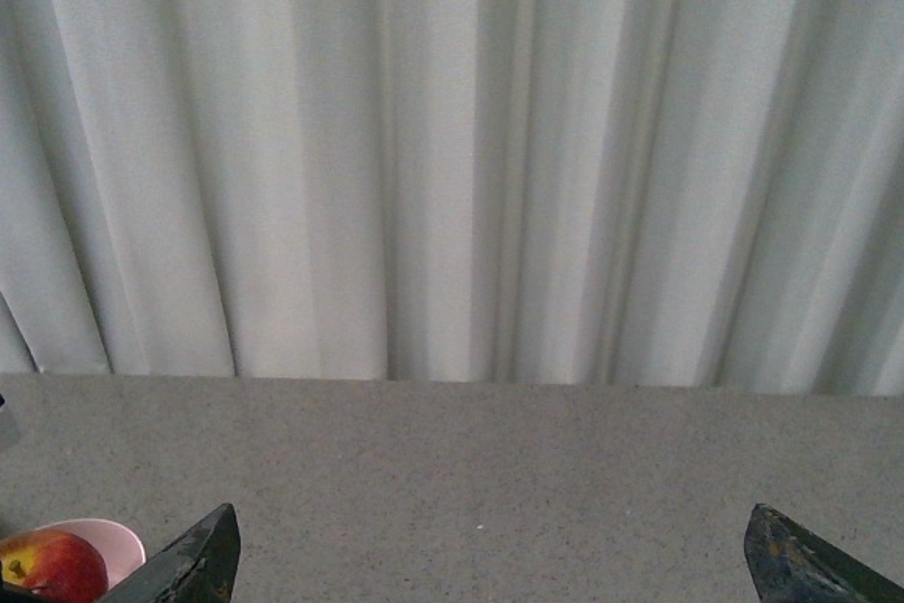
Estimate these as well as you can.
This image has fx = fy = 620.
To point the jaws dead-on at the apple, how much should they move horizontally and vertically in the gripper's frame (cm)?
22.3 cm to the left and 19.5 cm down
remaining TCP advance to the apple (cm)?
Approx. 17.3 cm
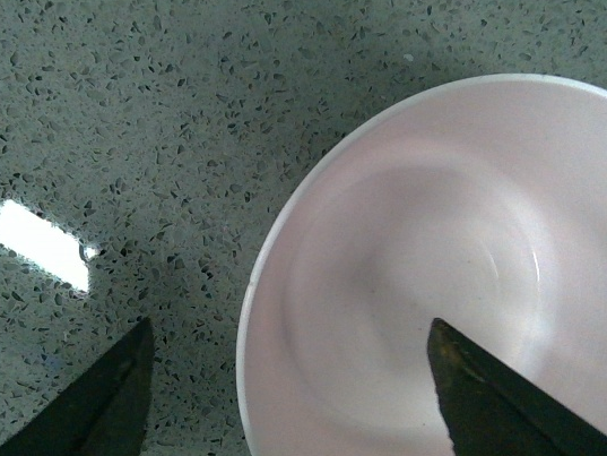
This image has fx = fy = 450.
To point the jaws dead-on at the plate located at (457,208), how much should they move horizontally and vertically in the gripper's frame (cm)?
5.5 cm to the right and 0.7 cm up
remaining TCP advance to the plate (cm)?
Approx. 4.4 cm
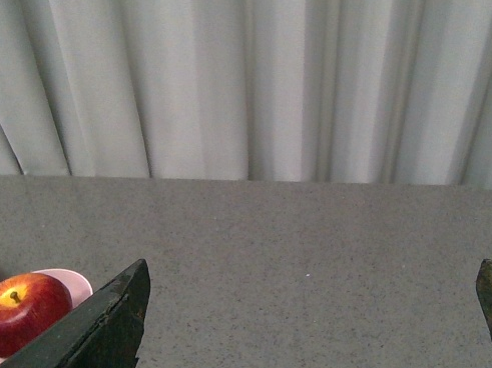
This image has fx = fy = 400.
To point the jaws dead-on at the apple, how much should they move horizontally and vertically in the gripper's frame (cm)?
23.0 cm to the left and 20.2 cm down
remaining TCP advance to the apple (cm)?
Approx. 17.0 cm
